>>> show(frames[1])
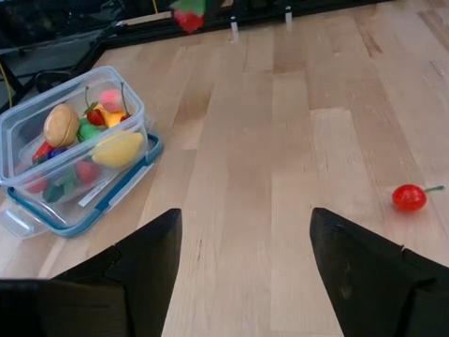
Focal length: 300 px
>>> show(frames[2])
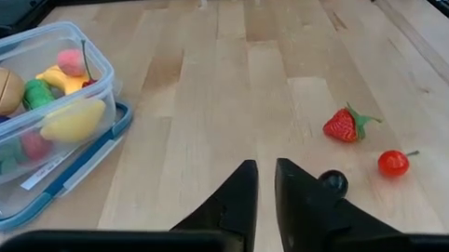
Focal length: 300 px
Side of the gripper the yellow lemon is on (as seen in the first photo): left
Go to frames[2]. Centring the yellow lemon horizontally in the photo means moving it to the right.
